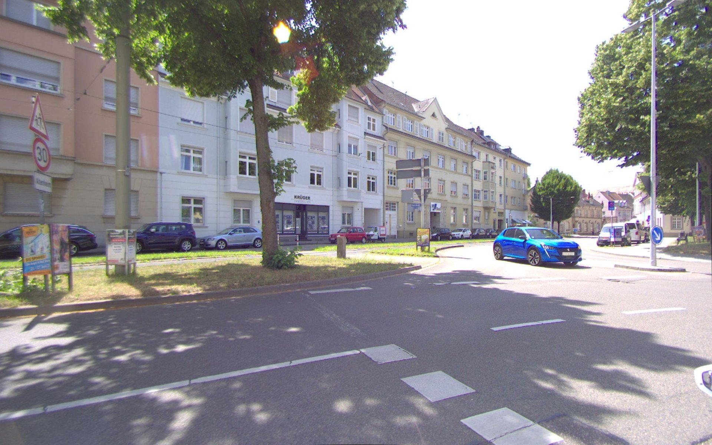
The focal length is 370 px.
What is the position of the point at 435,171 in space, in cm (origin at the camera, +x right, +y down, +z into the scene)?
(1052, -700, 4973)

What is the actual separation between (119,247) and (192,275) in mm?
2709

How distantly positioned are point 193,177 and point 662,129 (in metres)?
28.6

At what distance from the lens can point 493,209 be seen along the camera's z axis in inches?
2529

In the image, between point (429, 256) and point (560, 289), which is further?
point (429, 256)

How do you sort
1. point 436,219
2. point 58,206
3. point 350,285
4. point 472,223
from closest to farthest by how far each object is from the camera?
point 350,285 → point 58,206 → point 436,219 → point 472,223

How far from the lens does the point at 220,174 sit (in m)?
27.0

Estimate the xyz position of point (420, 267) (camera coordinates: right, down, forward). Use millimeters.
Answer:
(1930, 1275, 11459)

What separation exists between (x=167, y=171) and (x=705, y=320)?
26.4m

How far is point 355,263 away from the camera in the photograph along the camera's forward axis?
1072 centimetres

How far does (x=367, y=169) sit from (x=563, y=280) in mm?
30906

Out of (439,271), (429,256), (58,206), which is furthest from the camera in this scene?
(58,206)

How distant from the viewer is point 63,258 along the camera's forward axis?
266 inches

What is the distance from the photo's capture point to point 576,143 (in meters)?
26.6

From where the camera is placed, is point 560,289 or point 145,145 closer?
point 560,289

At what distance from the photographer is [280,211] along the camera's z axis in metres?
31.1

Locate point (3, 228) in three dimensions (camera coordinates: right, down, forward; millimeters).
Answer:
(-14863, 155, 15261)

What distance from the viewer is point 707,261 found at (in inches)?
562

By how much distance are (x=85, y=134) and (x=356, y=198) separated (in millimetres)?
23164

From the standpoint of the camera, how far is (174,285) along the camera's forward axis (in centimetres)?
693

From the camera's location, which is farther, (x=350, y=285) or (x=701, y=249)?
(x=701, y=249)

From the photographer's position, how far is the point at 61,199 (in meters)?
20.2

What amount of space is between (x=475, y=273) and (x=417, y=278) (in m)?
2.26
